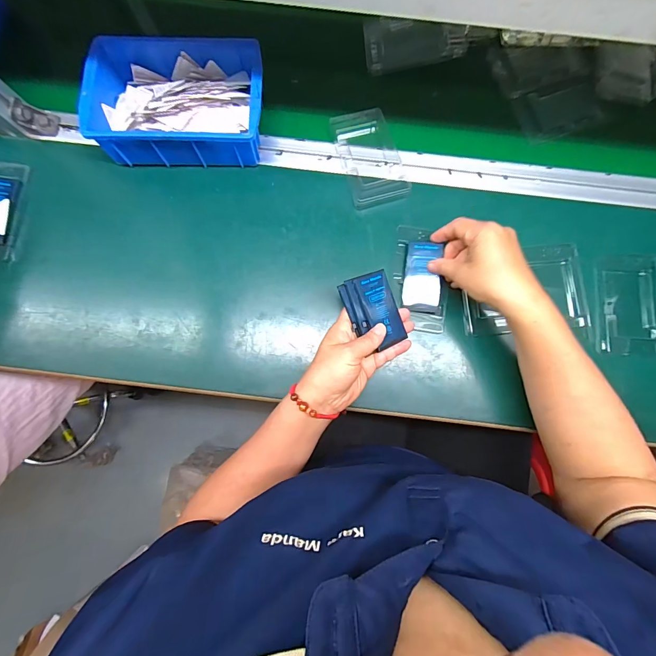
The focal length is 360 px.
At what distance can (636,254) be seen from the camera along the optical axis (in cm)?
45.0

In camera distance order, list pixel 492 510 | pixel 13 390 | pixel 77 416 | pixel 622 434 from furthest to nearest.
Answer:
1. pixel 77 416
2. pixel 13 390
3. pixel 622 434
4. pixel 492 510

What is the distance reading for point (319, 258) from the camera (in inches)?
17.74

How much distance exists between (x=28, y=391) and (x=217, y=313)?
0.429 meters

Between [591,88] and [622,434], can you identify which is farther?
[591,88]

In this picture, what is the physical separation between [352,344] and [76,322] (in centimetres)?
34.1

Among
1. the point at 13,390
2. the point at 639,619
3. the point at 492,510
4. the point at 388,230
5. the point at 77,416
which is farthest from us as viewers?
the point at 77,416

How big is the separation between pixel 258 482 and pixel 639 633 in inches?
11.79

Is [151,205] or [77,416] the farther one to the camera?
[77,416]

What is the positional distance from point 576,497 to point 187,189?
0.566m

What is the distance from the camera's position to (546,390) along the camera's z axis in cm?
35.9

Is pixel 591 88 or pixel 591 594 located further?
pixel 591 88

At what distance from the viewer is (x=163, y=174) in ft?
1.526

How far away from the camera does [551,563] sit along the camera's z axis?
0.237m

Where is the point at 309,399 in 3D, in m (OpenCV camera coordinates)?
(-0.019, 0.072, 0.365)

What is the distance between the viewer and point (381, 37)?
1.582ft

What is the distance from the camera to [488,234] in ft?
1.167

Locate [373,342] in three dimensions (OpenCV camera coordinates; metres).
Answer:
(0.049, 0.015, 0.379)

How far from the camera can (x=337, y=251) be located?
0.451m

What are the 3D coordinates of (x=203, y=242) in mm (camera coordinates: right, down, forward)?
(-157, -109, 453)

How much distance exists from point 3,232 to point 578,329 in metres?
0.737

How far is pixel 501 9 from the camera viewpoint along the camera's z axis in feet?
0.942

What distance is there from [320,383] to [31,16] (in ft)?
2.333
